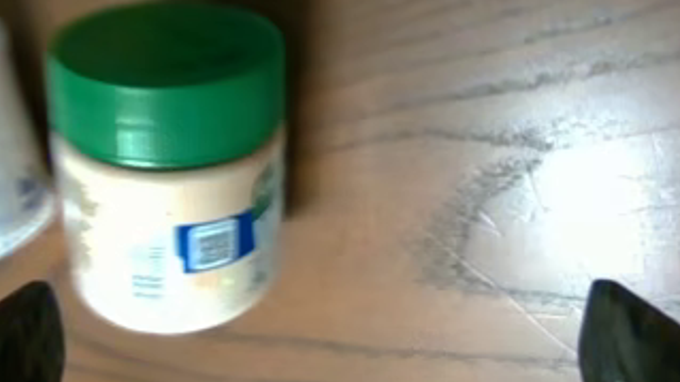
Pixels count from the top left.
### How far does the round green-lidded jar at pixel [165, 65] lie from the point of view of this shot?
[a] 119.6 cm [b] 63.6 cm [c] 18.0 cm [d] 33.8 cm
c

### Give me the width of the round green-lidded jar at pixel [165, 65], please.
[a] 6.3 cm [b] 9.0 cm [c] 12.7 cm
a

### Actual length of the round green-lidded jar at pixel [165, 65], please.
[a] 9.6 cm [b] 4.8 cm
a

